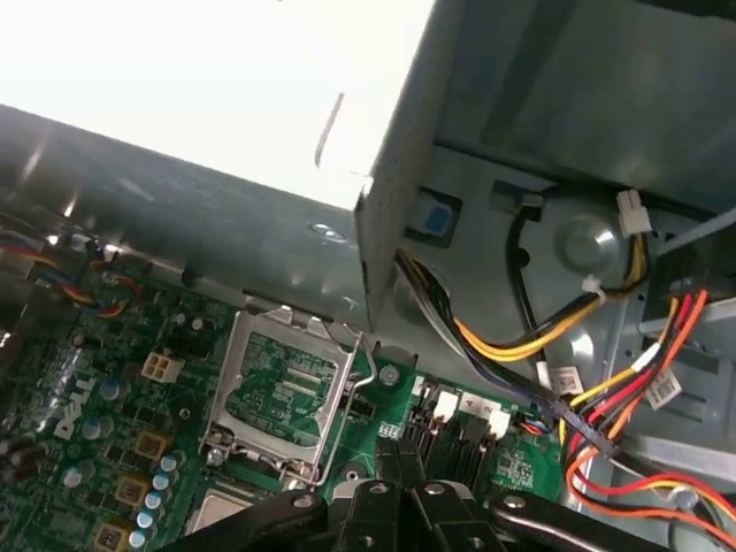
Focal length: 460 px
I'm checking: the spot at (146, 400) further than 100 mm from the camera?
Yep.

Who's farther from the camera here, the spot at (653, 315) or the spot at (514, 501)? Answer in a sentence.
Out of the spot at (653, 315) and the spot at (514, 501), the one further from the camera is the spot at (653, 315).

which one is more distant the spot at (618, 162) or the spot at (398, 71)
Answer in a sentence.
Measured from the camera, the farther of the spot at (618, 162) and the spot at (398, 71) is the spot at (618, 162).

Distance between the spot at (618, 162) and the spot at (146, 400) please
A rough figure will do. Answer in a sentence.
Measured in 3D, the distance from the spot at (618, 162) to the spot at (146, 400) is 223 mm.

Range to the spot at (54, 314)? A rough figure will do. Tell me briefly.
The depth at the spot at (54, 314) is 189 mm.

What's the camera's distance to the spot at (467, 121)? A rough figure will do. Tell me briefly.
The spot at (467, 121) is at a depth of 201 mm.

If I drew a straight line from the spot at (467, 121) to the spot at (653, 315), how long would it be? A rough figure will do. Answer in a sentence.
A straight line from the spot at (467, 121) to the spot at (653, 315) would be 115 mm long.

